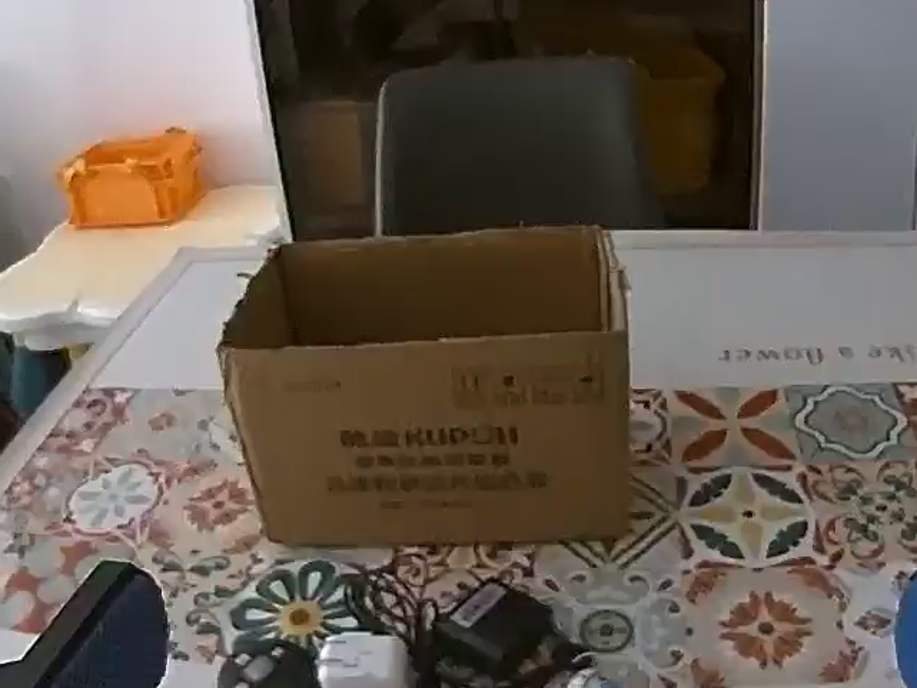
Query: If a lid made to fit the open corrugated cardboard box @ column 432, row 426 were put over the black disc, would it be too small?
A: no
B: yes
Result: A: no
Query: If the camera had to dodge the black disc, which way should it dodge, left or right?
A: right
B: left
Result: A: right
Query: If the robot kept only the left half of the image, would the black disc still be visible?
A: yes
B: no
Result: A: yes
Query: From a fixed spot the same distance from both, which of the open corrugated cardboard box @ column 432, row 426 or the black disc would need less zoom to fill the frame?
A: the black disc
B: the open corrugated cardboard box
Result: B: the open corrugated cardboard box
